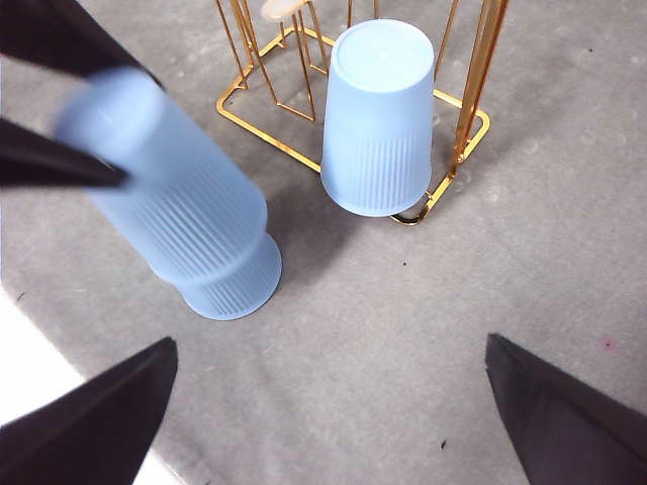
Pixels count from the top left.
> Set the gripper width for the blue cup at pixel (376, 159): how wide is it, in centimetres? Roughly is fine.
Probably around 6 cm.
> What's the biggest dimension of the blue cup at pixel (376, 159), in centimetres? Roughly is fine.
Estimated 11 cm.
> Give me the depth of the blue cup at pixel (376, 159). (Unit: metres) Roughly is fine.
Maybe 0.25 m.
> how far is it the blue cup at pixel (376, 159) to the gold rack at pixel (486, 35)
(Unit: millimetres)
96 mm
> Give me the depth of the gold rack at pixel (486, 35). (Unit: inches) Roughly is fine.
The gold rack at pixel (486, 35) sits about 10 in away.
